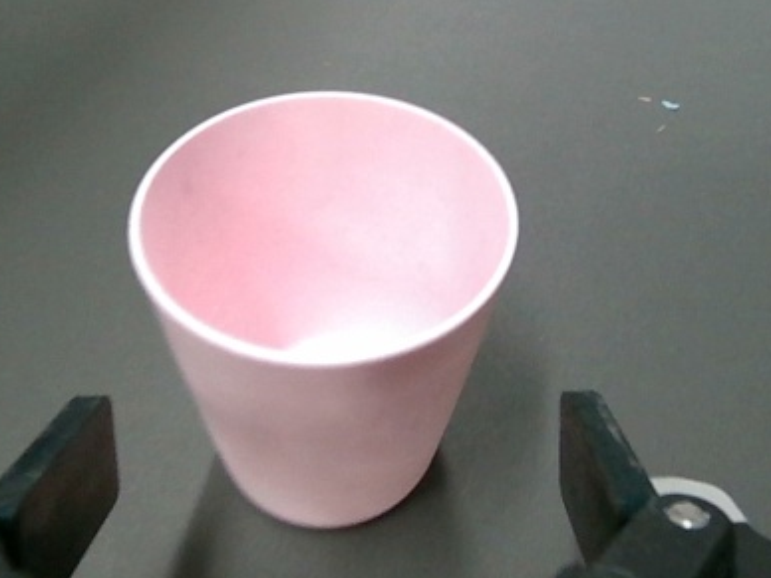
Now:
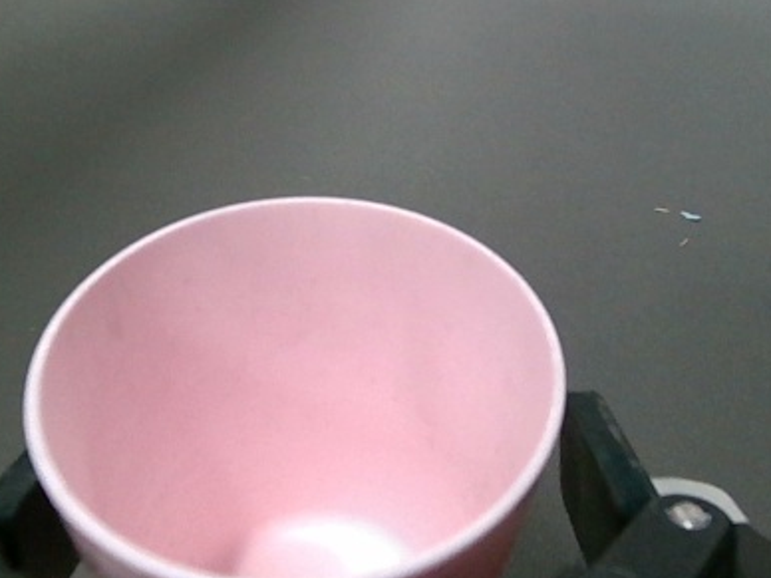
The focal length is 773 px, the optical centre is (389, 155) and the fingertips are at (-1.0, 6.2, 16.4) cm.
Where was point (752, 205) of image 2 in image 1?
[727, 96]
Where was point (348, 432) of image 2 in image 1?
[363, 276]
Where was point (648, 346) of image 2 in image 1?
[617, 217]
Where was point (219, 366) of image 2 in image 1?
[264, 219]
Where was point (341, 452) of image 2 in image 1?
[357, 292]
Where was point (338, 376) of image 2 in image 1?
[356, 232]
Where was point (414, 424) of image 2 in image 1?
[414, 270]
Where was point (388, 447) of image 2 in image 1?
[393, 289]
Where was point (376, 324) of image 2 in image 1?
[387, 193]
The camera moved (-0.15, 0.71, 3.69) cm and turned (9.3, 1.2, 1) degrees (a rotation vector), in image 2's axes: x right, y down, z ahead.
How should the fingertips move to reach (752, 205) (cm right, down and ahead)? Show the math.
Match in image 1: (727, 96)
Lens distortion: small
Without the rotation = (727, 96) rotated by (-9.3, -1.2, -1) degrees = (708, 216)
Shift in x = 708 − 752 = -44 px
Pixels from centre = 708 − 389 = 319 px
Depth = (focal length × move right − pixels from centre × move ahead) ÷ shift = (773 × (-0.15) − 319 × 3.69) ÷ (-44) = (-115.95 − 1177.11) ÷ (-44) = -1293.06 ÷ (-44) = 29.4 cm
Right of the camera = (x − centre x) × depth ÷ focal length = (752 − 389) × 29.4 ÷ 773 = 13.8 cm
Down from the camera = (y − centre y) × depth ÷ focal length = (205 − 155) × 29.4 ÷ 773 = 1.9 cm
Offset = (right, down, depth) − fingertips = (13.8, 1.9, 29.4) − (-1.0, 6.2, 16.4) = (14.8, -4.3, 13.0) cm
Between the fingers? no
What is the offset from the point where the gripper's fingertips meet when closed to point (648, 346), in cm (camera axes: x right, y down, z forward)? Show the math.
Match in image 1: (617, 217)
Lens distortion: small
Without the rotation = (617, 217) rotated by (-9.3, -1.2, -1) degrees = (607, 341)
Shift in x = 607 − 648 = -41 px
Pixels from centre = 607 − 389 = 218 px
Depth = (focal length × move right − pixels from centre × move ahead) ÷ shift = (773 × (-0.15) − 218 × 3.69) ÷ (-41) = (-115.95 − 804.42) ÷ (-41) = -920.37 ÷ (-41) = 22.4 cm
Right of the camera = (x − centre x) × depth ÷ focal length = (648 − 389) × 22.4 ÷ 773 = 7.5 cm
Down from the camera = (y − centre y) × depth ÷ focal length = (346 − 155) × 22.4 ÷ 773 = 5.5 cm
Offset = (right, down, depth) − fingertips = (7.5, 5.5, 22.4) − (-1.0, 6.2, 16.4) = (8.5, -0.7, 6.0) cm
Between the fingers? no
